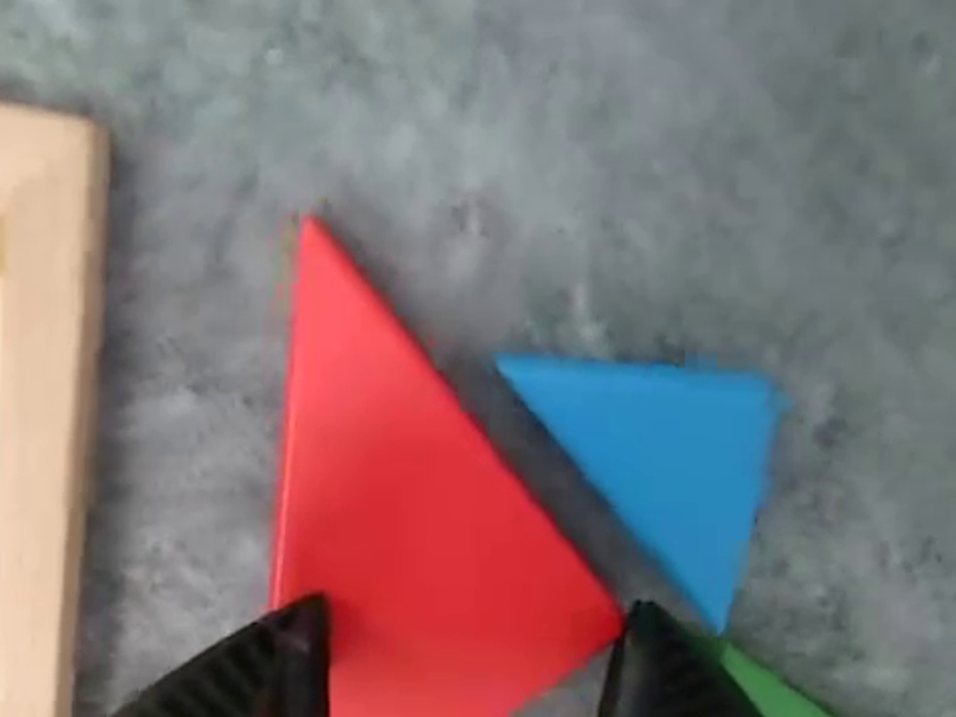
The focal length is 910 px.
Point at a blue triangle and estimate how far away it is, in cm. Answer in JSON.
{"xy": [655, 456], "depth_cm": 11.2}
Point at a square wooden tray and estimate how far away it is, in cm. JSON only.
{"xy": [43, 396], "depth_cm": 10.9}
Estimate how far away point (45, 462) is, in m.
0.111
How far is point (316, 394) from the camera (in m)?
0.112
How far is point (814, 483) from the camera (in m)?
0.121
